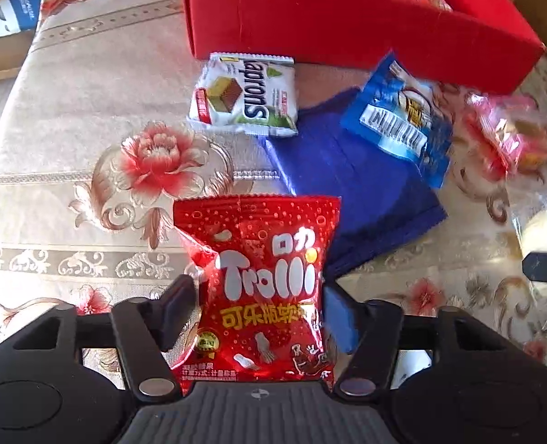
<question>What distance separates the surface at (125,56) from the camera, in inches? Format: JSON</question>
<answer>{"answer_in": 8.7}</answer>
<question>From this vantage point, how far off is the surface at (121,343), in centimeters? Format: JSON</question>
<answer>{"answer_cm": 7.4}</answer>
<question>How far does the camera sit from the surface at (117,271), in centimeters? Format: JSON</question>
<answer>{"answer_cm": 16.1}</answer>
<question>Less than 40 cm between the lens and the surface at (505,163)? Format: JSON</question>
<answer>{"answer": true}</answer>
